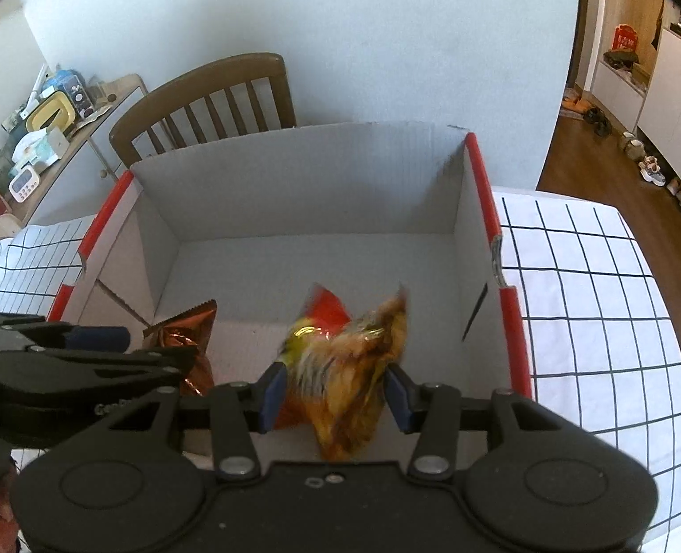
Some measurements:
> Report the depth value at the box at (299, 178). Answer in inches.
9.7
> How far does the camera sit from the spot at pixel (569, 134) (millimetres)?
1599
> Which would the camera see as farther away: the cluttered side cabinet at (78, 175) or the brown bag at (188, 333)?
cluttered side cabinet
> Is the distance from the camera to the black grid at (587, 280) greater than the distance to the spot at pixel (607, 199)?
No
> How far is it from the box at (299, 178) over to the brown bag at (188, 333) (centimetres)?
14.2
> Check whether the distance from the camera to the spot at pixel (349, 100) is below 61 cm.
No
